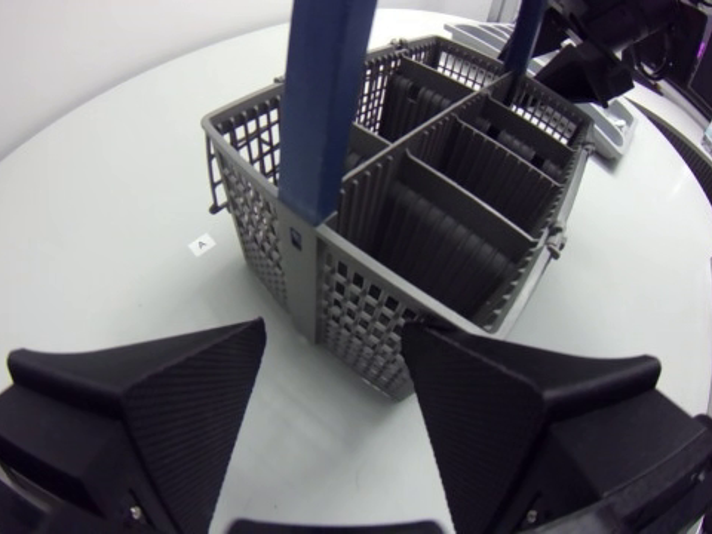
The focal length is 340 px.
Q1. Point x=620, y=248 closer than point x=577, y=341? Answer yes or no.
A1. No

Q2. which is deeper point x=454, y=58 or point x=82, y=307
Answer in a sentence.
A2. Point x=454, y=58 lies farther out.

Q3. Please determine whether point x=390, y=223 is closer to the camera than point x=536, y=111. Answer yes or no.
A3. Yes

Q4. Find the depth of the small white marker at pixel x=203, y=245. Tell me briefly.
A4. Somewhere near 0.231 m.

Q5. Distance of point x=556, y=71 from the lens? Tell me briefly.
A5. Roughly 0.184 m.

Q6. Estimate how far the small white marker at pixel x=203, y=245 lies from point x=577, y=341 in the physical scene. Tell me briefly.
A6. About 0.301 m apart.

